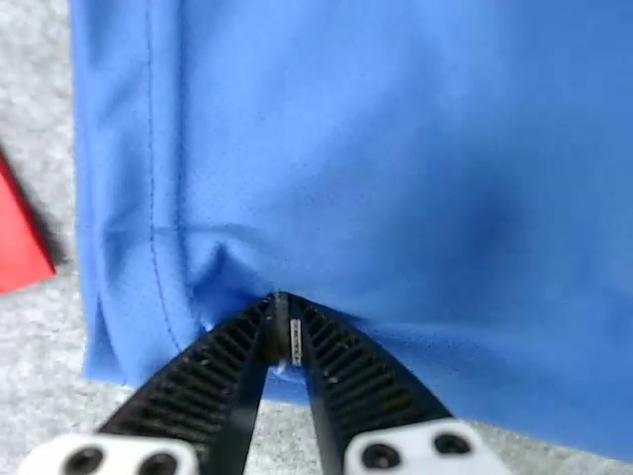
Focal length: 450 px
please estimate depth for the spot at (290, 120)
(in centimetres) About 10.5 cm from the camera.
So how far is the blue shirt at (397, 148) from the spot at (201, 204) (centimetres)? About 5.0 cm, straight-line.
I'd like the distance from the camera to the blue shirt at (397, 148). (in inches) Looks like 4.3 in.
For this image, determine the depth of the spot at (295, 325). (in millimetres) The camera is 115 mm from the spot at (295, 325).
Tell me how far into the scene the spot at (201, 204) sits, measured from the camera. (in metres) The camera is 0.112 m from the spot at (201, 204).
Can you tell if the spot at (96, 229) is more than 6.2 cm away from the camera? yes
